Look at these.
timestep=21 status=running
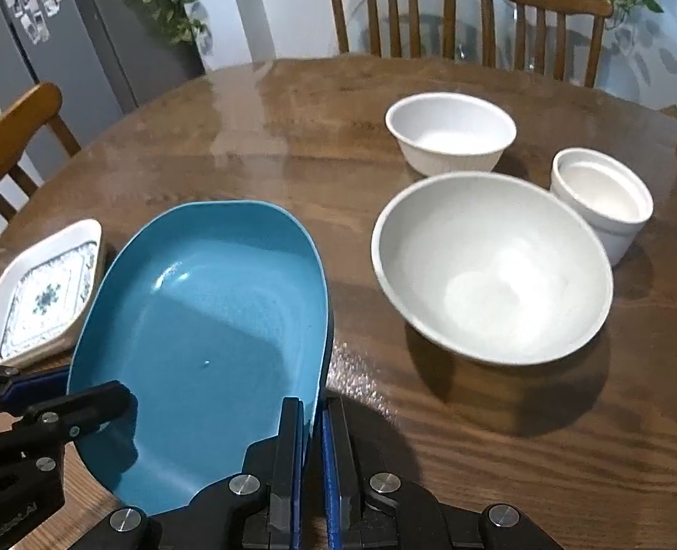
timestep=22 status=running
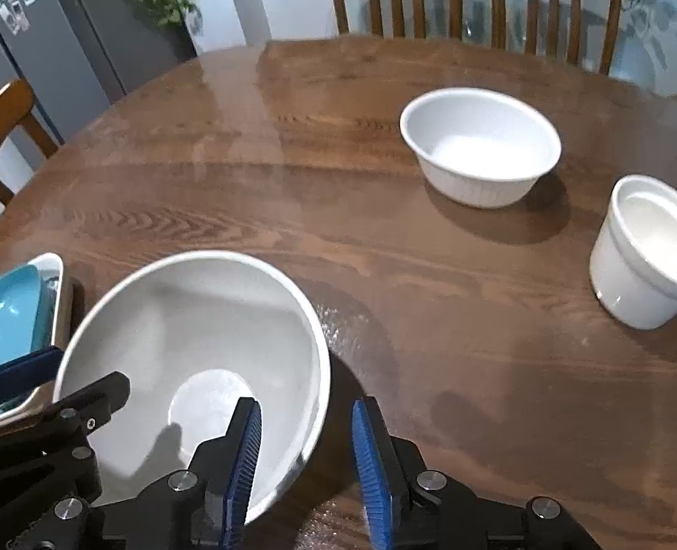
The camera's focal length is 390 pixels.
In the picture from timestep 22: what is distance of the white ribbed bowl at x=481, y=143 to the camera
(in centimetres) 29.3
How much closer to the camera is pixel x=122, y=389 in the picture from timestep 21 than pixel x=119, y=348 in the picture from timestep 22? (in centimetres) 4.0
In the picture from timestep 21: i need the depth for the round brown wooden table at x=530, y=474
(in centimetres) 17.1
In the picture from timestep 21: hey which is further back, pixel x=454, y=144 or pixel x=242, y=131 pixel x=242, y=131
